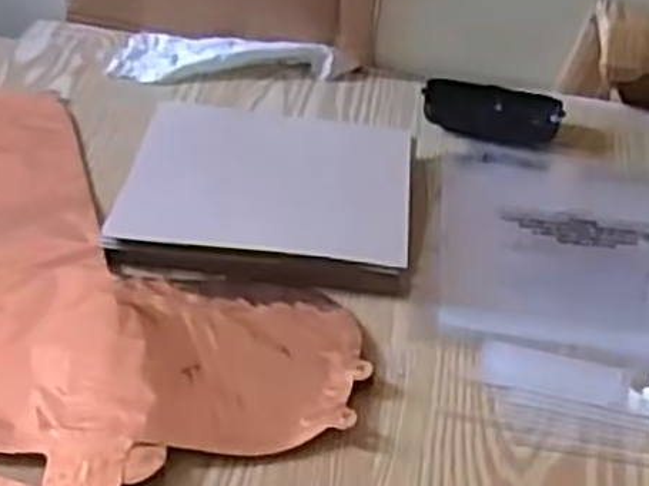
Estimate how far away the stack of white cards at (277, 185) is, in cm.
69.4
